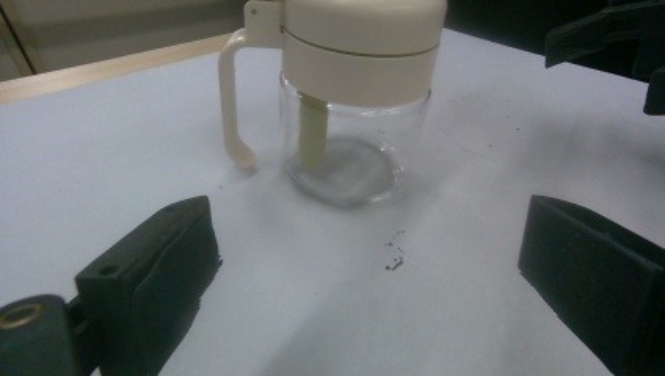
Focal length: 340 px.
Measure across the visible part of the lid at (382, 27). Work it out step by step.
Actual size ≈ 7.2 cm
Endpoints: (286, 27), (441, 27)
Size in the image = 441 − 286 = 155 px
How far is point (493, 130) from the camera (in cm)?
29.5
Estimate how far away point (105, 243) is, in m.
0.17
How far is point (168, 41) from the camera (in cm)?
133.4
